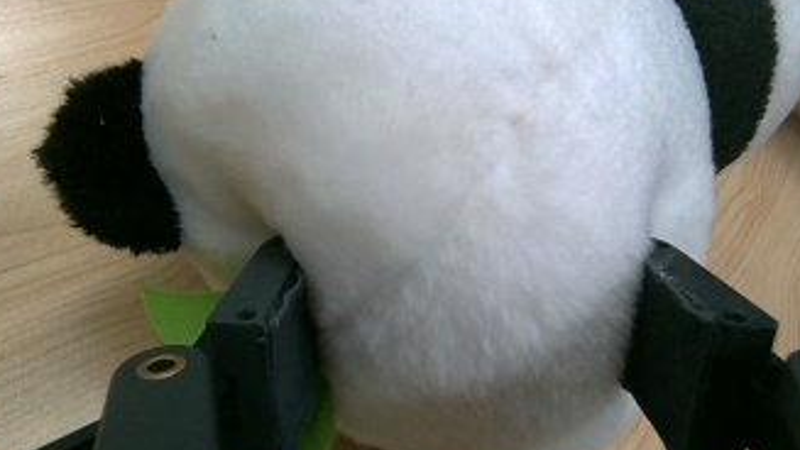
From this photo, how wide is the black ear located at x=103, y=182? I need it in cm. Roughly 2.0cm.
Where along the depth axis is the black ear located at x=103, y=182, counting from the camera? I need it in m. 0.108m, roughly.
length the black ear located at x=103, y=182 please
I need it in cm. Probably 3.5cm.
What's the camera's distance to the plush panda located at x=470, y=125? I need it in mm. I'd say 83mm.
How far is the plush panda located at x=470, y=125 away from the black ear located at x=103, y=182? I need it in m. I'd say 0.077m.
